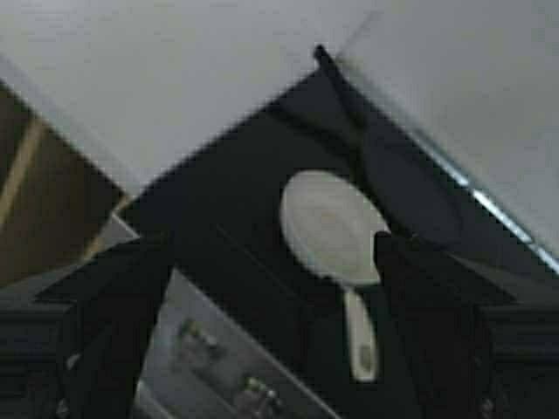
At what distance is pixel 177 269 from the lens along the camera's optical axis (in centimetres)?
53.2

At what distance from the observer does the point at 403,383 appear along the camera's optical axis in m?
0.582

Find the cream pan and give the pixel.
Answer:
(329, 229)

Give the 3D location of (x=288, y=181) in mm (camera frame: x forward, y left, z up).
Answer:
(700, -9, 55)

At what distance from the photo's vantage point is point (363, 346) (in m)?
0.567

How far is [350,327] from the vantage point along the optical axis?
58.3 cm

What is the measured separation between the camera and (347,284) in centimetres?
63.5

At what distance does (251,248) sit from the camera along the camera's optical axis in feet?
1.954

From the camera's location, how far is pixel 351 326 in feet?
1.913

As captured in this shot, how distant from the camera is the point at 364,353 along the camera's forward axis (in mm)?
563
